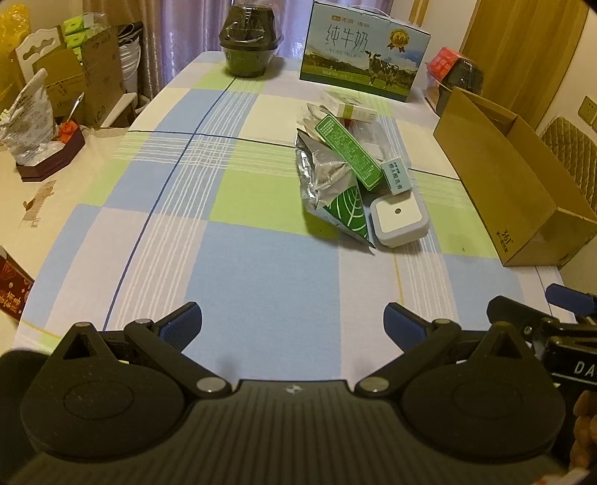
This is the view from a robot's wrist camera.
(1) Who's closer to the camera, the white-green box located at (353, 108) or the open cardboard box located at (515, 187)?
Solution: The open cardboard box
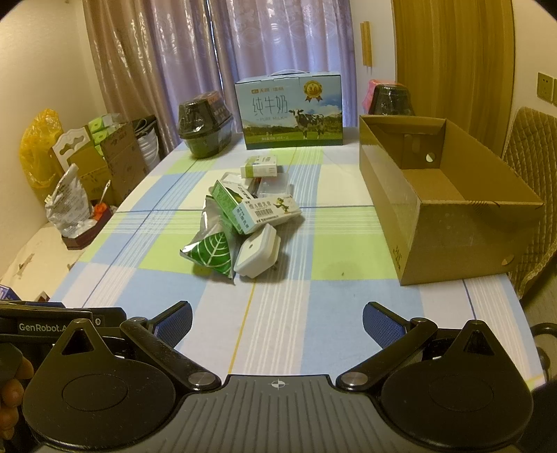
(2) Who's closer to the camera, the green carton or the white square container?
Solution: The white square container
